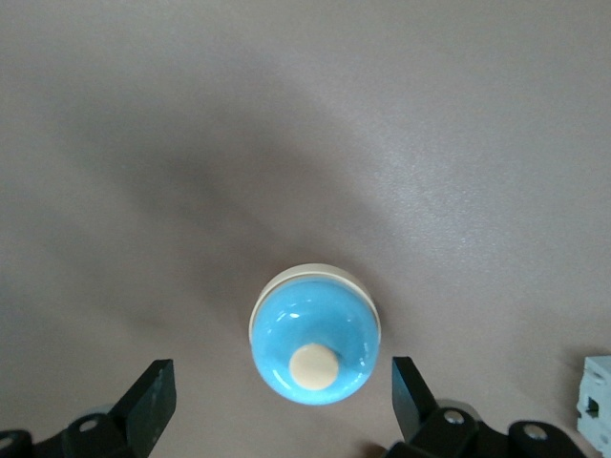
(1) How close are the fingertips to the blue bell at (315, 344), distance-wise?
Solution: 26 millimeters.
